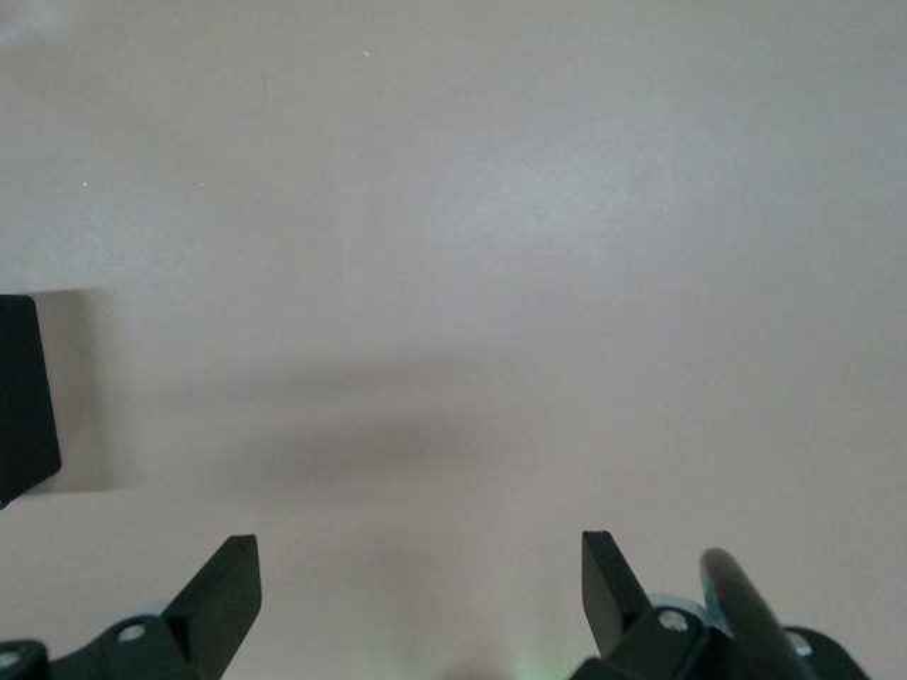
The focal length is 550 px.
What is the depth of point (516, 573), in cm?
68.2
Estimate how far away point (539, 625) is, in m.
0.691
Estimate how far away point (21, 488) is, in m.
0.605
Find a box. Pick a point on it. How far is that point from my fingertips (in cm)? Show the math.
Where the fingertips would meet: at (420, 541), depth ≈ 16.4 cm
Box: at (21, 397), depth ≈ 60.8 cm
Ahead = object depth − fingertip depth = 60.8 − 16.4 = 44.4 cm
Right of the fingertips ≈ -47.6 cm
Down from the fingertips ≈ 0.2 cm
Straight-line distance = √(ahead² + right² + down²) = √(44.4² + (-47.6)² + 0.2²) = 65.1 cm
